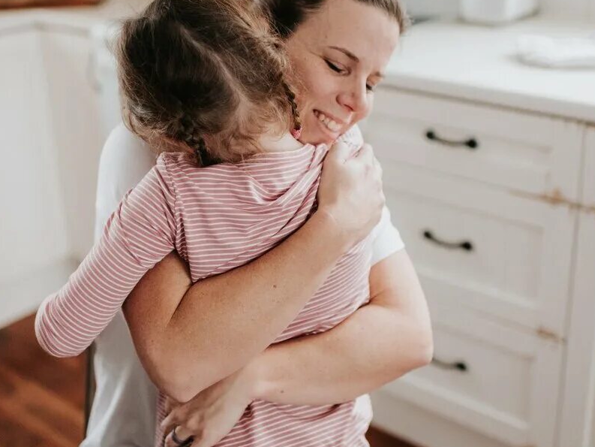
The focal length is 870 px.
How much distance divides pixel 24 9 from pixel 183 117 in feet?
6.57

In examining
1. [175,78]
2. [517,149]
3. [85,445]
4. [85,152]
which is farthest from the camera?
[85,152]

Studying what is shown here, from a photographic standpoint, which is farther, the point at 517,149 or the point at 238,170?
the point at 517,149

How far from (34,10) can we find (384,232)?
6.12ft

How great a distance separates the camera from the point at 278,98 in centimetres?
93

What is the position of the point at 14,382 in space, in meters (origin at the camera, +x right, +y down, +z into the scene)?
(-0.84, 0.47, 2.58)

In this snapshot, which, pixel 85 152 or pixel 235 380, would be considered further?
pixel 85 152

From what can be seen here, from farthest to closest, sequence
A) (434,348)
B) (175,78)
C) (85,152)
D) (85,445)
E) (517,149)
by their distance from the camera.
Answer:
1. (85,152)
2. (434,348)
3. (517,149)
4. (85,445)
5. (175,78)

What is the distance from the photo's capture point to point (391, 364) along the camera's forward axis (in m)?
1.10

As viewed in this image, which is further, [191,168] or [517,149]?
[517,149]

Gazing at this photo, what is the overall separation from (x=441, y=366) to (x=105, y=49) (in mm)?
1216

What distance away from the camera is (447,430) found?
2216mm

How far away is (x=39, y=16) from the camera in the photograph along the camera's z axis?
103 inches

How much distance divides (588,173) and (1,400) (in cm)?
174

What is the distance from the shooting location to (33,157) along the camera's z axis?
9.05 ft

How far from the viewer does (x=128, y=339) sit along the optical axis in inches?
47.7

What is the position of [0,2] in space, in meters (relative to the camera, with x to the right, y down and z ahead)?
(-0.91, -0.68, 2.64)

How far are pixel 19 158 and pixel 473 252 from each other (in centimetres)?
152

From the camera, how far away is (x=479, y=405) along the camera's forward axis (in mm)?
2044

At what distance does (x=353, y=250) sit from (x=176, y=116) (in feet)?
0.91

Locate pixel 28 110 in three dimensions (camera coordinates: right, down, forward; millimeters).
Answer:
(-839, -354, 2694)

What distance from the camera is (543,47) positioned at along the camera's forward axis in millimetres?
1867

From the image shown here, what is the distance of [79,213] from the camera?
2847mm
